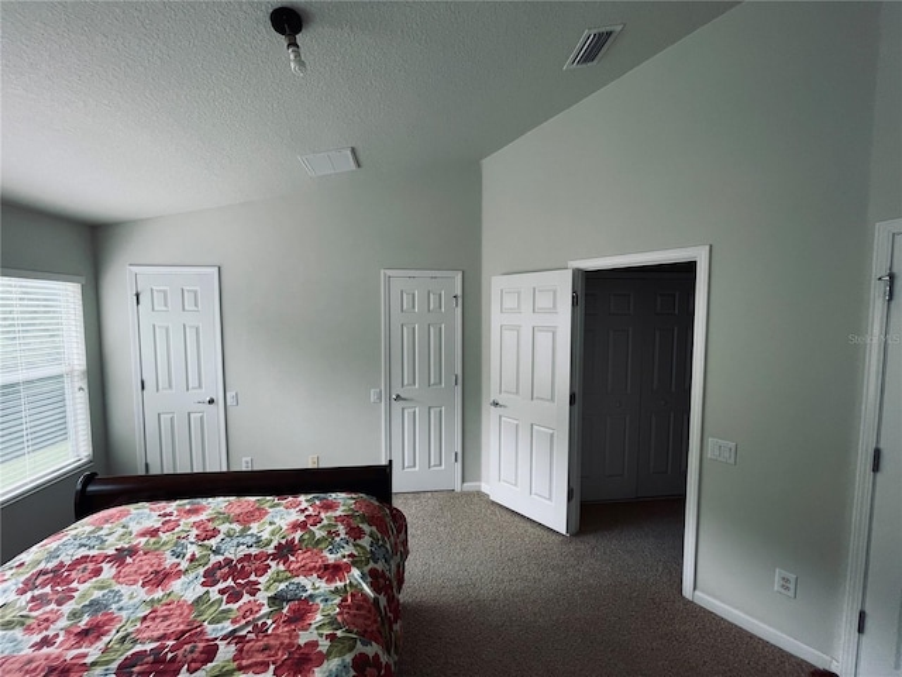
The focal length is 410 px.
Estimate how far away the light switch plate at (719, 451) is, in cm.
222.7
